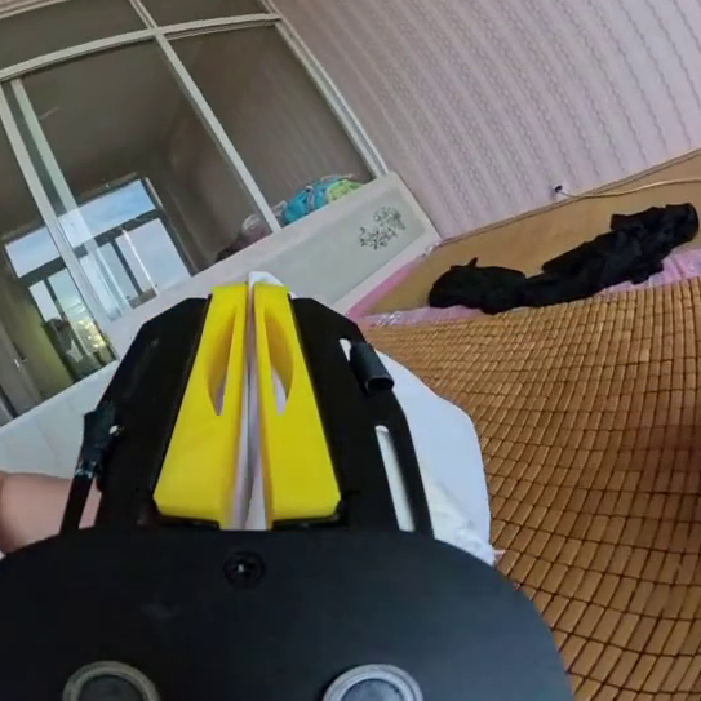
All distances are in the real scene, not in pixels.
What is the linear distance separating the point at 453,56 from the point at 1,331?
2.471m

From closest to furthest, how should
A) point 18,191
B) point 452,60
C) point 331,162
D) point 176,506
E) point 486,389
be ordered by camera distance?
point 176,506 < point 486,389 < point 18,191 < point 452,60 < point 331,162

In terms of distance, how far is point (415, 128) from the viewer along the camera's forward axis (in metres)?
1.771

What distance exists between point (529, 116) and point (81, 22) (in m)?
2.379

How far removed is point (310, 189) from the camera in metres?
1.919

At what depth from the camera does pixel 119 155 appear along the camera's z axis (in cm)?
129.5

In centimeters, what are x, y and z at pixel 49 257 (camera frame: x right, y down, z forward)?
(-126.6, -36.1, 113.5)

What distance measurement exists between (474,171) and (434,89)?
18.42 inches

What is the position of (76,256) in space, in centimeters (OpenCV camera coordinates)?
(-112.2, -36.4, 116.3)

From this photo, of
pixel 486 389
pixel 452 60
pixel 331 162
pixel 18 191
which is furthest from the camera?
pixel 331 162

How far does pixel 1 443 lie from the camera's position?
98.1cm

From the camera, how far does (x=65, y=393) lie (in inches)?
44.31

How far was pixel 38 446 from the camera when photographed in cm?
106.0

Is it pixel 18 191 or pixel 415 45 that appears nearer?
pixel 18 191

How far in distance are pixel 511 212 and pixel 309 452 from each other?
2034mm

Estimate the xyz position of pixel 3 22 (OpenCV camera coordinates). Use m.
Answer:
(-1.709, -1.699, 0.725)

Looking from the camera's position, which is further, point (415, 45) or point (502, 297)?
point (415, 45)

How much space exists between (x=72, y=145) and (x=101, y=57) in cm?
55.3

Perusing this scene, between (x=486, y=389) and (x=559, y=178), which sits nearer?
(x=486, y=389)

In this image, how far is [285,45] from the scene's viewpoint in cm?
174.3

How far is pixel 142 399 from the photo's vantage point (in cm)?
6.9

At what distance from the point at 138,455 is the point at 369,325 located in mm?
1427

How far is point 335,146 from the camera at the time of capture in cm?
195.9
